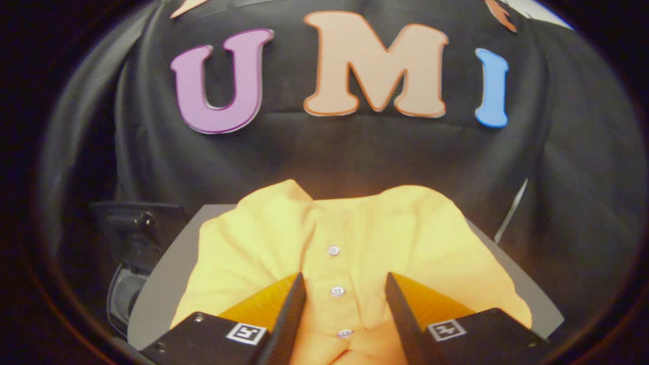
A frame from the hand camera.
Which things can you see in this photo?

I can see a buttoned yellow garment on a grey surface, large colourful letters, black cloth, and two gripper fingers with square markers.

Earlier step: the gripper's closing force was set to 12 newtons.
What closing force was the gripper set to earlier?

The gripper's closing force was set to 12 newtons.

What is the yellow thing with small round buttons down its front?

A yellow shirt

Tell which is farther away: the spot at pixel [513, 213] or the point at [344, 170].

spot at pixel [513, 213]

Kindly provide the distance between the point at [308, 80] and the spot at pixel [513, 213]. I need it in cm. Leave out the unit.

101.9

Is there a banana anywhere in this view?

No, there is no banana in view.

